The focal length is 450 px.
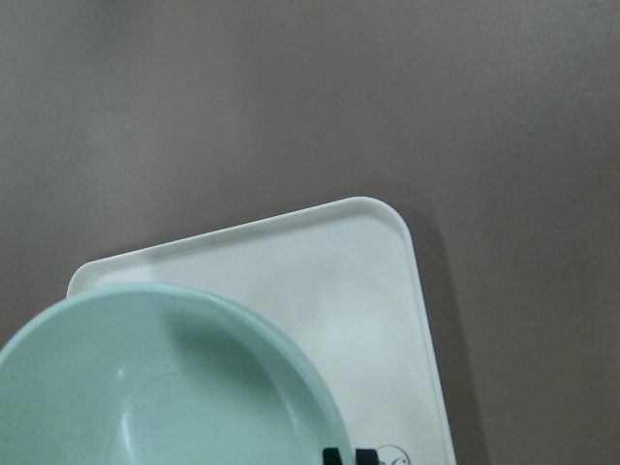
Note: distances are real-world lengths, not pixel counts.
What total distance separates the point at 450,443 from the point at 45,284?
1.158 feet

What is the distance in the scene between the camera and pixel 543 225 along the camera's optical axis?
0.248 m

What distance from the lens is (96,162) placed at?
0.389 m

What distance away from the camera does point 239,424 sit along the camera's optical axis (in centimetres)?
20.5

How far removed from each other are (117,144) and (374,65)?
0.748 ft

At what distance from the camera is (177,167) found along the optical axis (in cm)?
35.7

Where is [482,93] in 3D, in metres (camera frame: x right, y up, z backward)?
(0.102, 0.082, -0.267)

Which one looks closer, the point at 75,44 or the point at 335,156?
the point at 335,156

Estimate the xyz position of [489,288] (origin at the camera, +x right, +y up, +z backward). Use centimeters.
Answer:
(10.2, -3.3, -25.5)

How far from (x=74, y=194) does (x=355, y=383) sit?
29.4 cm

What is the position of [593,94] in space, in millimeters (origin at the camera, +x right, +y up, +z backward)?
(154, 75, -244)

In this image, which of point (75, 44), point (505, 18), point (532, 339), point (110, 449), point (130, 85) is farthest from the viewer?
point (75, 44)

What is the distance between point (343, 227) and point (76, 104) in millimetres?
289

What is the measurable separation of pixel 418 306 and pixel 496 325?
44mm

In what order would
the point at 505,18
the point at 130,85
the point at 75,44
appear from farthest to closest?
1. the point at 75,44
2. the point at 130,85
3. the point at 505,18

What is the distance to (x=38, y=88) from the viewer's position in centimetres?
42.3

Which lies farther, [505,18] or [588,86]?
[505,18]

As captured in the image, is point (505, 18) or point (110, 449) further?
point (505, 18)

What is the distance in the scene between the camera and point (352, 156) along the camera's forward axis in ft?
0.975

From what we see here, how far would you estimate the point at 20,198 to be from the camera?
41.9cm

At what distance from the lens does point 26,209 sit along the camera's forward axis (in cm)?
41.5

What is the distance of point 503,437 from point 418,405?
48mm

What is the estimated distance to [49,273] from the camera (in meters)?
0.394
